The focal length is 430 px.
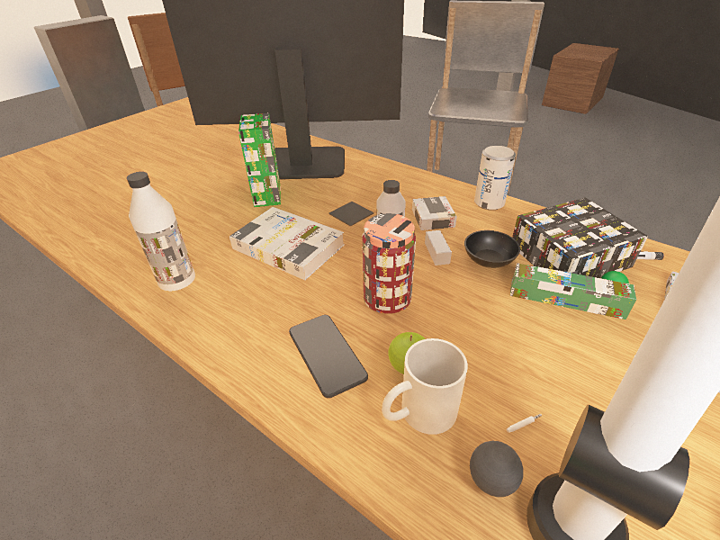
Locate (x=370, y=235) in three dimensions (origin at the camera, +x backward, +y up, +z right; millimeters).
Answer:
(-622, 50, 15)

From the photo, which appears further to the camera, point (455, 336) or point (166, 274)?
point (166, 274)

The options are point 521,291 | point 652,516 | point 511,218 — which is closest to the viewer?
point 652,516

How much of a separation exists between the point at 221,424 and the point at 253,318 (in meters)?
0.751

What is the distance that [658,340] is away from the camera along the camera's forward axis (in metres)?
0.299

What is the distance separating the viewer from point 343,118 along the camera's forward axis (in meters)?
1.056

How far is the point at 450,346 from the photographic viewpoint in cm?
53.0

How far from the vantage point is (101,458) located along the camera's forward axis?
122.8 centimetres

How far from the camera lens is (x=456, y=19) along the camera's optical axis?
2054 mm

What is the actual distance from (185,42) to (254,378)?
2.509 feet

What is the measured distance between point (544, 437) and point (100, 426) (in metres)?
1.300

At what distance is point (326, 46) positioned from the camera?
0.953m

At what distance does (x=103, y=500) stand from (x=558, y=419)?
117.5 cm

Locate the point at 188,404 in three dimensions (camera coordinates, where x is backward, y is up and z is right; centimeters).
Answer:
(-135.7, -42.2, -53.8)

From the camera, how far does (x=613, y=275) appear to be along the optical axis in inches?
27.69

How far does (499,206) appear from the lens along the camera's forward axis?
933mm

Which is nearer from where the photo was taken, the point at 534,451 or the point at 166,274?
the point at 534,451
